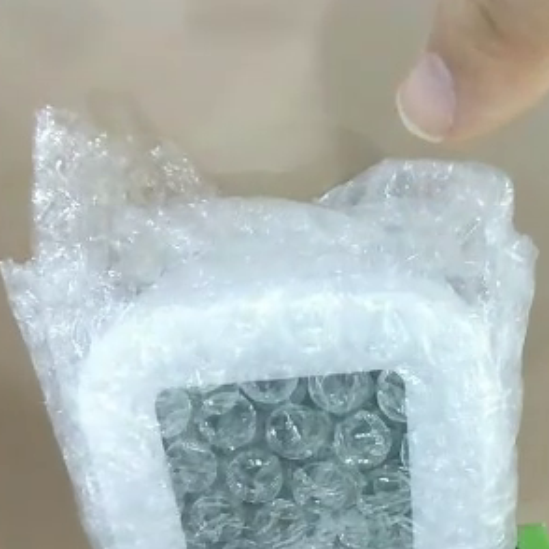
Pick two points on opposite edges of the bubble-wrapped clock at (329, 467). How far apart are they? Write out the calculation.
True size: about 7.4 cm
Endpoints: (65, 450), (514, 480)
Size in pixels = sqrt((514 - 65)^2 + (480 - 450)^2) = 450 px
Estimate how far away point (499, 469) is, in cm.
10.7
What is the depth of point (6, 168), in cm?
15.1
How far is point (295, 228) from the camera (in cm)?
10.5
